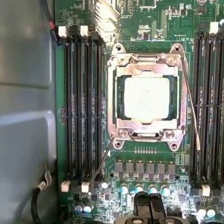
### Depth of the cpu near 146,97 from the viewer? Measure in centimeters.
Looks like 23.4 cm.

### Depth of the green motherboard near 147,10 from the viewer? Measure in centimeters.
Looks like 23.7 cm.

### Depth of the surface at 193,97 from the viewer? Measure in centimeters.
Looks like 23.2 cm.

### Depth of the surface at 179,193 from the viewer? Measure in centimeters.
Looks like 24.3 cm.

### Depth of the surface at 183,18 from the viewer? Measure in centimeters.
Looks like 23.3 cm.

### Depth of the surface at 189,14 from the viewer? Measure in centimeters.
Looks like 23.2 cm.

